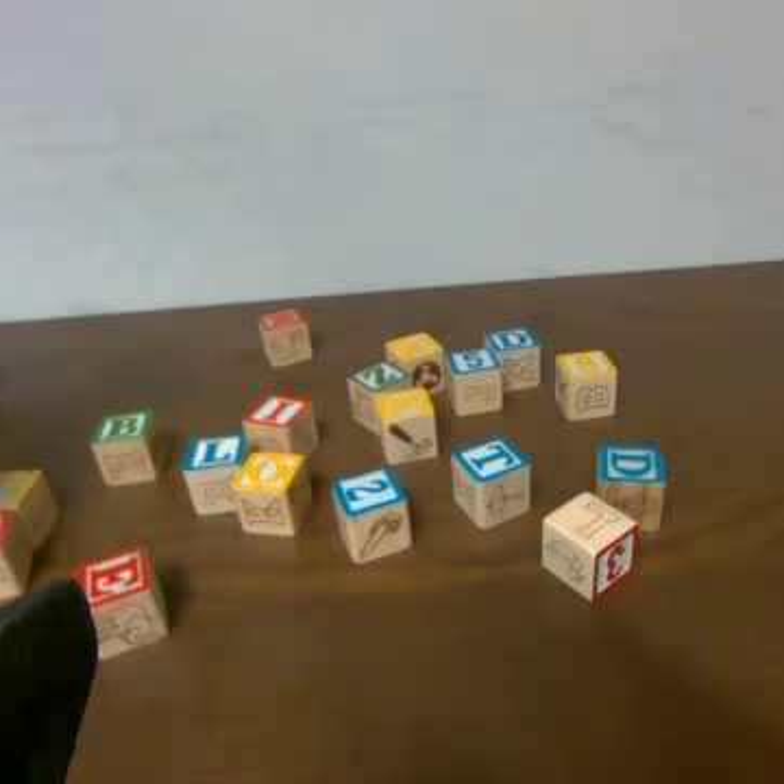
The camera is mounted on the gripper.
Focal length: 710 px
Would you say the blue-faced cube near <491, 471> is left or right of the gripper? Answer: Pretty sure it's right.
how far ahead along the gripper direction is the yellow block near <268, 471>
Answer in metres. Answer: That'd be 0.231 m.
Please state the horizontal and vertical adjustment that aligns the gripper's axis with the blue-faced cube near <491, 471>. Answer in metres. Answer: It's 0.021 m right and 0.108 m down in the gripper's frame.
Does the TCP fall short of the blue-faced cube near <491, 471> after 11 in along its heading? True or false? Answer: false
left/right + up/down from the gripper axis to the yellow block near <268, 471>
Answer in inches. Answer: To line the gripper up with the yellow block near <268, 471> in its own frame, it should move 3.5 in left and 4.4 in down.
